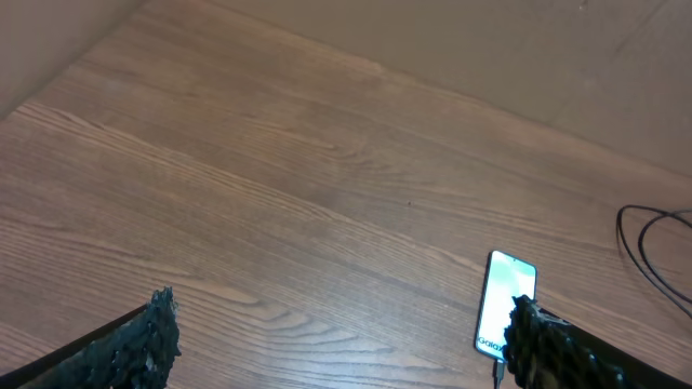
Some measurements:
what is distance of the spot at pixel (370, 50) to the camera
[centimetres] 72.6 centimetres
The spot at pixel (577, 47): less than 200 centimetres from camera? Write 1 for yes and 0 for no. 1
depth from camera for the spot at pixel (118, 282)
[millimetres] 432 millimetres
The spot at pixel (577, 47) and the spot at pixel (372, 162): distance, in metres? 0.412 metres
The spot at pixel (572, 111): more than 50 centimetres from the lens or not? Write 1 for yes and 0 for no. 1
